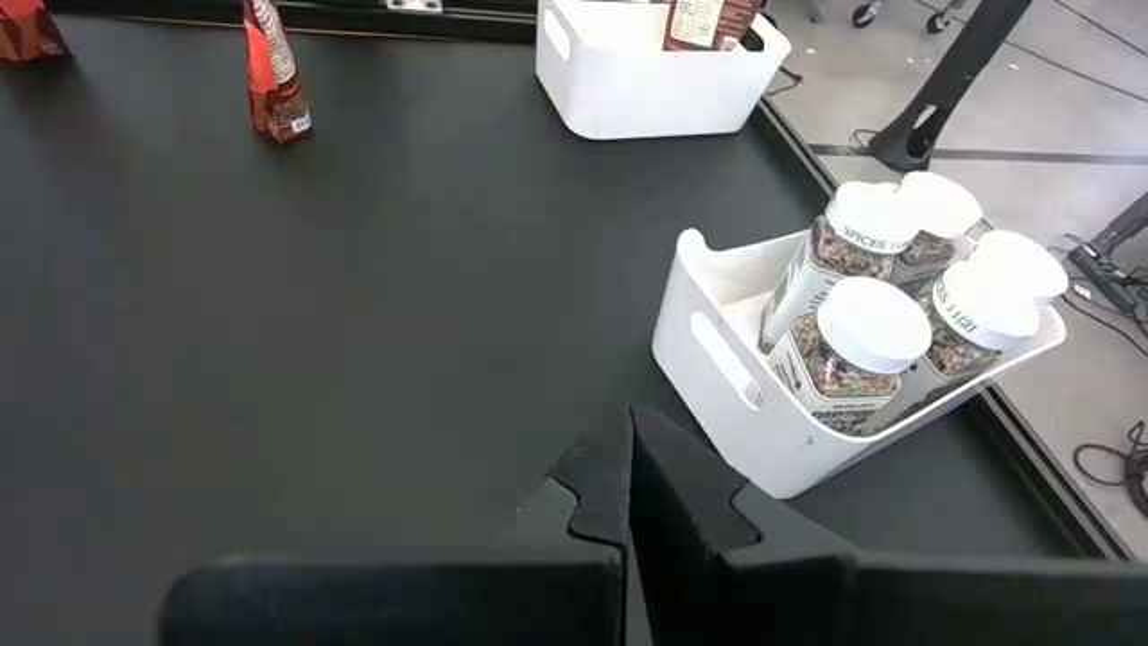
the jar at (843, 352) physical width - 65 mm
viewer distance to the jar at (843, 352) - 246 mm
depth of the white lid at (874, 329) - 245 mm
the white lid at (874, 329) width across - 44 mm
